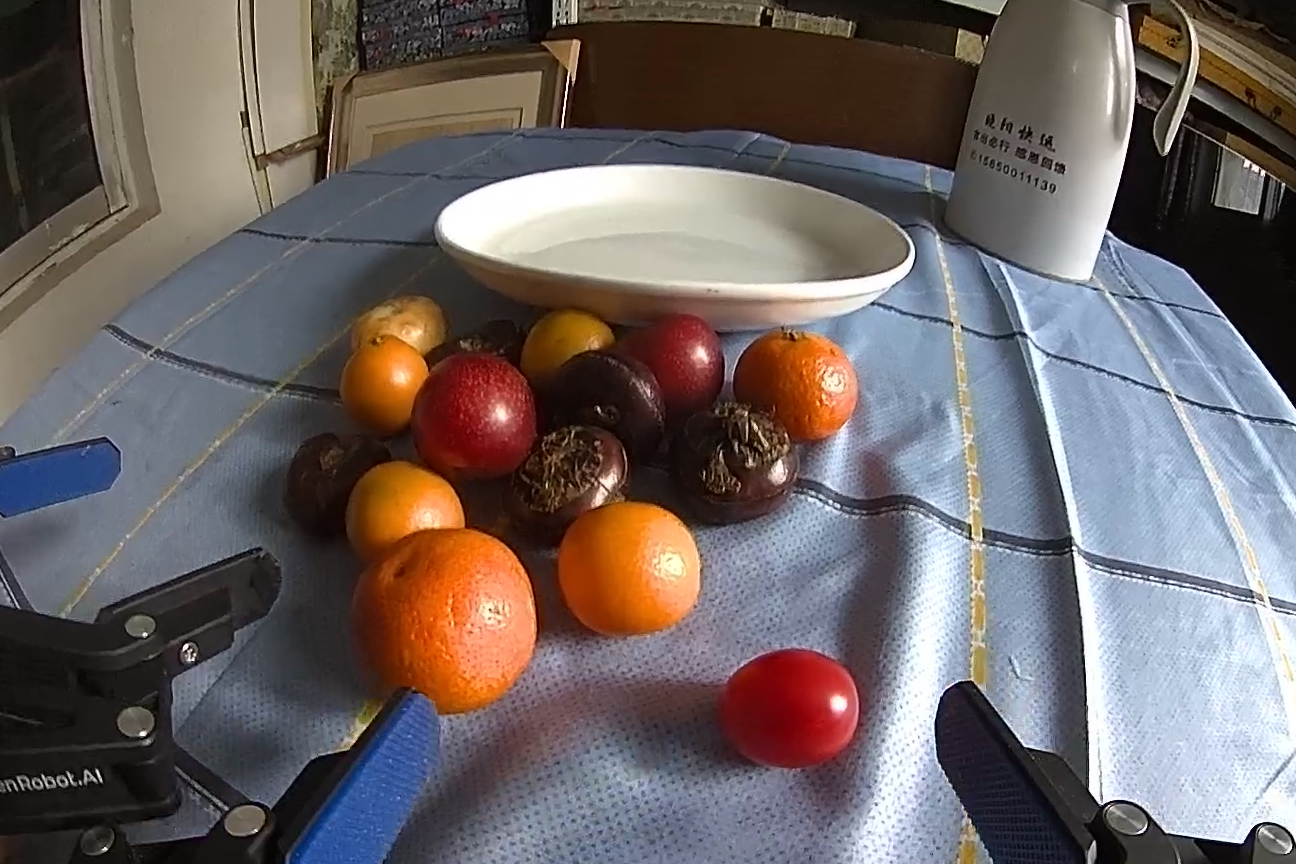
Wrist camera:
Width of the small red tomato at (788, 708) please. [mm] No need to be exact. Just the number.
32
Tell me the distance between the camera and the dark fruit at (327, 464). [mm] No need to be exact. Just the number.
182
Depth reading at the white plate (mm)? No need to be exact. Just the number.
349
